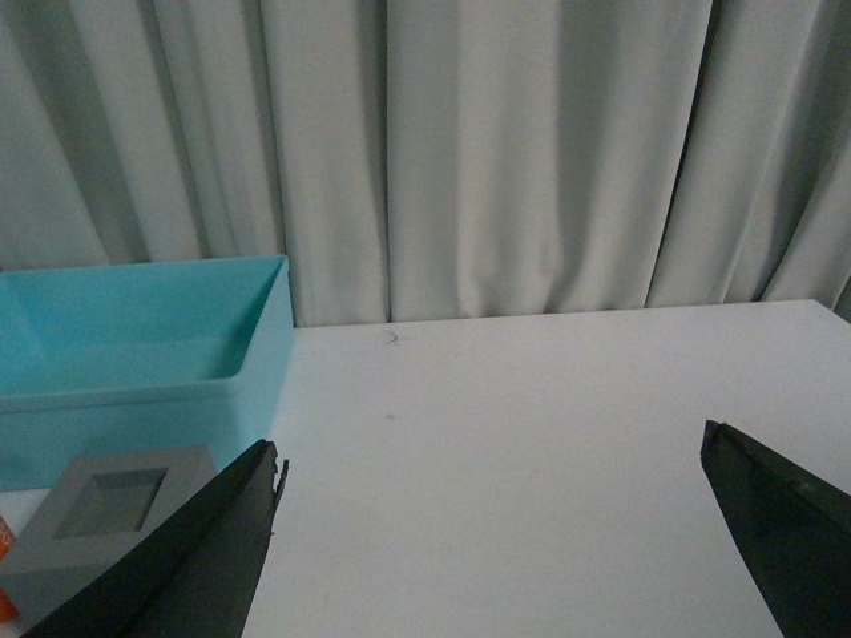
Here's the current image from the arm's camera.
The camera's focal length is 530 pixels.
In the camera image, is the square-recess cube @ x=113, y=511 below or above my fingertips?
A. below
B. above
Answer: A.
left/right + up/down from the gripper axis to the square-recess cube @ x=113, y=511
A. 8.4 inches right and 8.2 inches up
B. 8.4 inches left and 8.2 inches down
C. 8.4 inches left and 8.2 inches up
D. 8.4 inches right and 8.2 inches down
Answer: B.
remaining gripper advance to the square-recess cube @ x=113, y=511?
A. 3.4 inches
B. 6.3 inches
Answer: B.
